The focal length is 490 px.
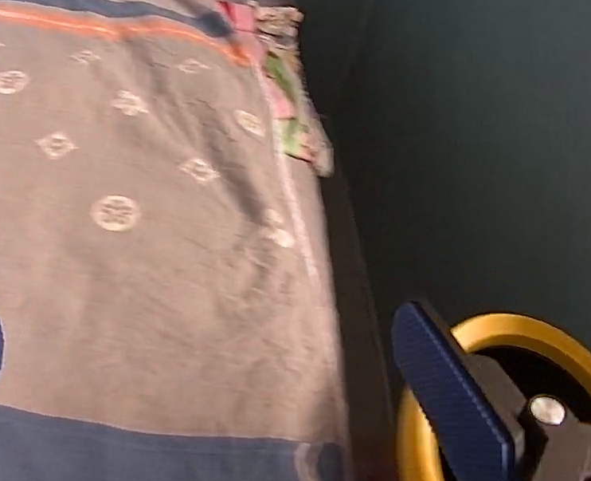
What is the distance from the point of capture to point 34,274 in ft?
1.19

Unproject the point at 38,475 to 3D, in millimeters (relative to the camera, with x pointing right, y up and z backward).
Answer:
(-147, -151, -246)

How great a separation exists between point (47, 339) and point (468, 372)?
318mm

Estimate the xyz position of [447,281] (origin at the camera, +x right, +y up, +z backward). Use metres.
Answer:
(0.294, -0.084, -0.913)

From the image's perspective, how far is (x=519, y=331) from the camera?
1.330 ft

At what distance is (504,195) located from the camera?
78.6 centimetres

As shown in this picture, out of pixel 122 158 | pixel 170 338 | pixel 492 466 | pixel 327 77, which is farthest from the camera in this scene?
pixel 327 77

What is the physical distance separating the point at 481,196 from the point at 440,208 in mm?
149

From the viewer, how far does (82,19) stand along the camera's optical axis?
0.69 meters

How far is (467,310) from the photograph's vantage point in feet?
2.71

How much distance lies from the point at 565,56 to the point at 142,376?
730 millimetres

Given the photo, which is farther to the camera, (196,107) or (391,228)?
(391,228)

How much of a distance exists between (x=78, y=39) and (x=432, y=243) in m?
0.77

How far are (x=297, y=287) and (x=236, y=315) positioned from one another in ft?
0.22

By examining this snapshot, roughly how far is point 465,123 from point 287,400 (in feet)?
2.53

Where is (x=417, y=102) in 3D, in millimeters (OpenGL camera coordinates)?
(317, 333, -1176)

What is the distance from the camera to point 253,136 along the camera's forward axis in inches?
22.85

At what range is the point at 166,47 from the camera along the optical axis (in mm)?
667

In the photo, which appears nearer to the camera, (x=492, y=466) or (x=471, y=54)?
(x=492, y=466)

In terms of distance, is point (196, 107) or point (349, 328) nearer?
point (196, 107)

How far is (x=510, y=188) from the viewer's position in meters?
0.77

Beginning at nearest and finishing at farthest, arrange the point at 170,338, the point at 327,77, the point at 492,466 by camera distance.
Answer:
1. the point at 492,466
2. the point at 170,338
3. the point at 327,77

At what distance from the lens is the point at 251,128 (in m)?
0.59
